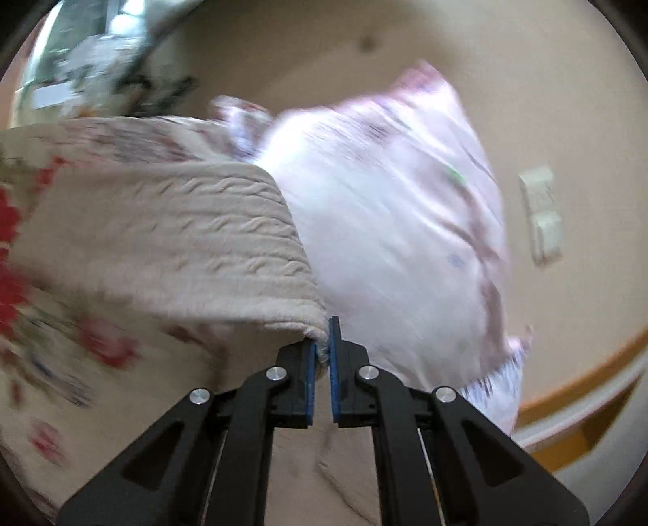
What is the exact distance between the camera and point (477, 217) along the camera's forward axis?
26.8 centimetres

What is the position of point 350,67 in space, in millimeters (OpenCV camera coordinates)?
(50, -358, 345)

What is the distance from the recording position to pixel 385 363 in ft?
1.080

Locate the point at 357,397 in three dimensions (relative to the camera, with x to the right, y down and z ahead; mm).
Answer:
(11, 42, 70)

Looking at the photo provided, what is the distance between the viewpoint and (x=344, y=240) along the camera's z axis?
0.909ft

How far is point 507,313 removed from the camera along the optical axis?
420 millimetres

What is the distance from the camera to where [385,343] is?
1.019ft

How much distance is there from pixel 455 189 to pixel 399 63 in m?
0.272

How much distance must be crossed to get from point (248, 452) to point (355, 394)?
0.124 feet

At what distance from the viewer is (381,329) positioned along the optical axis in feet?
0.992

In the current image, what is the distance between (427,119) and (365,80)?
0.164 meters

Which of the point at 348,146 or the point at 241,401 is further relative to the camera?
the point at 348,146

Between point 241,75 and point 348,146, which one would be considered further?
point 241,75

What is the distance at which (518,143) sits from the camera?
0.993 feet

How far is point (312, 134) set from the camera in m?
0.284

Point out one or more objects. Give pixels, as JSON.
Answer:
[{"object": "sweater", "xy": [182, 251]}, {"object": "bedspread", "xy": [61, 364]}]

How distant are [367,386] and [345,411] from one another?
12mm

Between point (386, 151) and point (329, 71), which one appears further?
point (329, 71)
